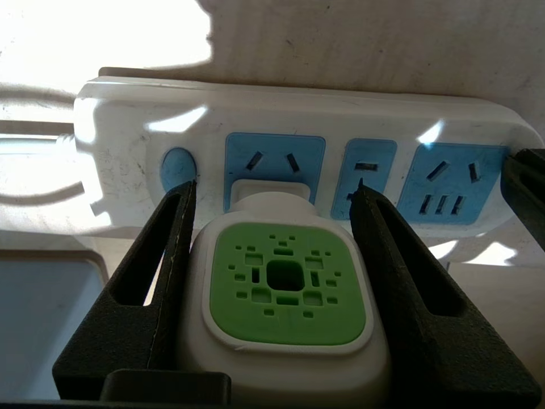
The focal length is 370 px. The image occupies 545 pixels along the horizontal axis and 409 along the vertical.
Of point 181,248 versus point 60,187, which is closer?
point 181,248

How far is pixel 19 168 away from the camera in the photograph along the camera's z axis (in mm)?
167

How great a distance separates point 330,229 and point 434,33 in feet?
0.364

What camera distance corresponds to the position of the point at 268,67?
0.154 m

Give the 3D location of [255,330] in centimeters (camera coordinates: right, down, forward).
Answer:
(-0.3, 2.4, 7.0)

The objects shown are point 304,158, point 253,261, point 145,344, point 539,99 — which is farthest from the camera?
point 539,99

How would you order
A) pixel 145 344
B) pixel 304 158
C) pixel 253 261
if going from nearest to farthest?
pixel 145 344, pixel 253 261, pixel 304 158

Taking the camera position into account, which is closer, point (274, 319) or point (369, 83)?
point (274, 319)

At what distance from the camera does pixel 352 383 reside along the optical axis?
0.068 m

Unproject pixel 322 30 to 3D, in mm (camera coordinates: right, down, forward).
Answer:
(20, -69, 149)

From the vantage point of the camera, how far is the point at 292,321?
0.239ft

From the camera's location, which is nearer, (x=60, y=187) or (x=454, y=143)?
(x=454, y=143)

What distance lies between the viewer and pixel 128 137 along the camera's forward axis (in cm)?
12.5

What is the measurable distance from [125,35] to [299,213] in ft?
0.334

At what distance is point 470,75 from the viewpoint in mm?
165

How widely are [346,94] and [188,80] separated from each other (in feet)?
0.213

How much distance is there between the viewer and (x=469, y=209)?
0.150 metres

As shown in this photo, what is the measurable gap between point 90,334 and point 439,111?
0.131 meters

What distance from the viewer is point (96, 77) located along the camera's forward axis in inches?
5.76

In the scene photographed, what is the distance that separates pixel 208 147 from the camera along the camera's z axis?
0.128 metres

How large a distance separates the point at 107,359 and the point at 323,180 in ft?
0.317

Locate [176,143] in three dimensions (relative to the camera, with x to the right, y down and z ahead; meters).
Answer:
(-0.034, -0.021, 0.127)
